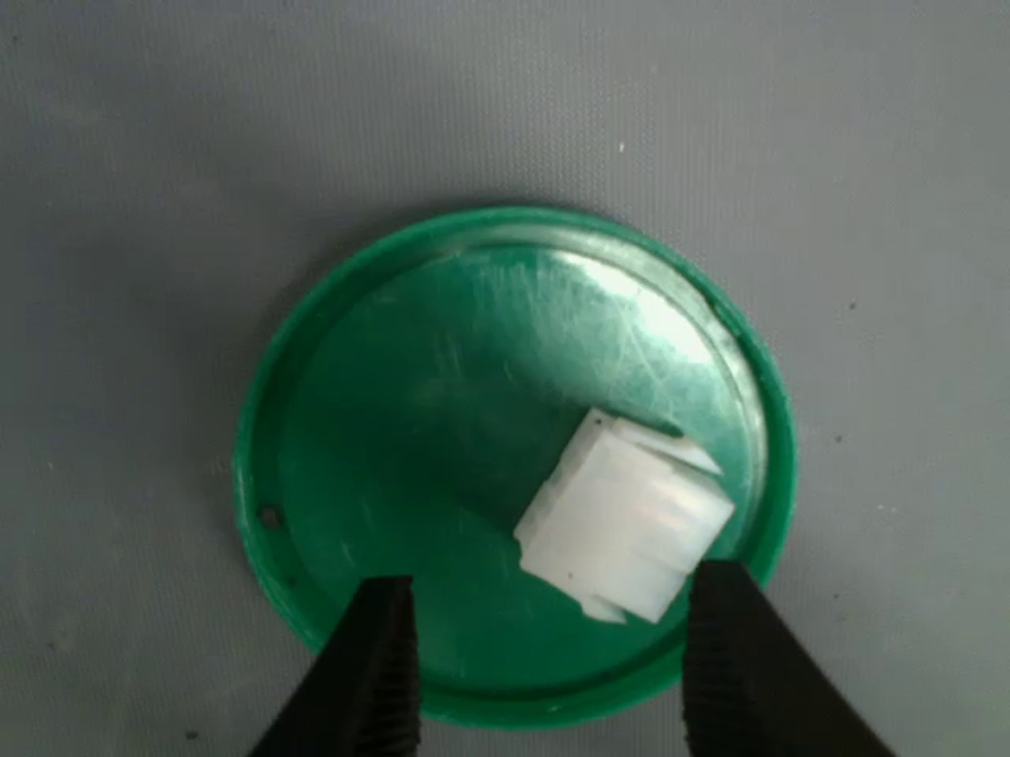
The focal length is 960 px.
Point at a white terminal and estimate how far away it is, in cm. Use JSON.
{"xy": [628, 518], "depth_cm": 15.7}
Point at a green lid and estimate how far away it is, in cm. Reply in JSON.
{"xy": [475, 410], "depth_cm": 15.3}
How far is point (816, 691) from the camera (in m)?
0.087
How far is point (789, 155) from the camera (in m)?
0.145
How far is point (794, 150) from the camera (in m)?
0.145
